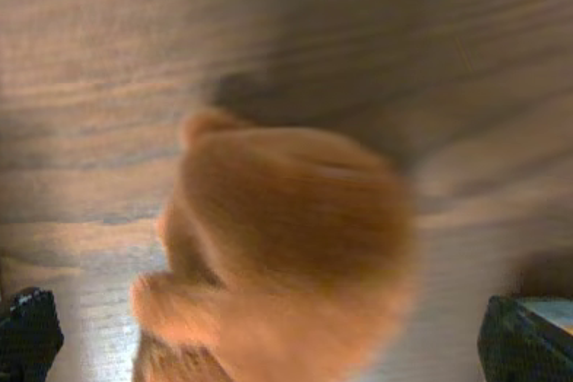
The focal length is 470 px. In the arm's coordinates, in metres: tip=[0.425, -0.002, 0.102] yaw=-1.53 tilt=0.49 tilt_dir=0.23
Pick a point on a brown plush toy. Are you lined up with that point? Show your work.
Brown plush toy: pixel (277, 303)
Going straight down, the gripper lands at: (274, 292)
Offset right in the picture ≈ 0.001 m
Offset up in the picture ≈ -0.003 m
Picture right, in the arm's axes = (cos(yaw), sin(yaw)) = (cos(-1.53), sin(-1.53)) = (0.041, -0.999)
Picture up, in the arm's axes = (-sin(yaw), cos(yaw)) = (0.999, 0.041)
Move = offset right × picture right + offset up × picture up = 0.001 × (0.041, -0.999) + (-0.003) × (0.999, 0.041) = (-0.003, -0.001) m
New position = tip + move = (0.425, -0.002) + (-0.003, -0.001) = (0.422, -0.003) m
Length of the move = √((-0.003)² + (-0.001)²) = 0.003 m
Lined up (within 0.02 m)? 0.003 < 0.02, so yes
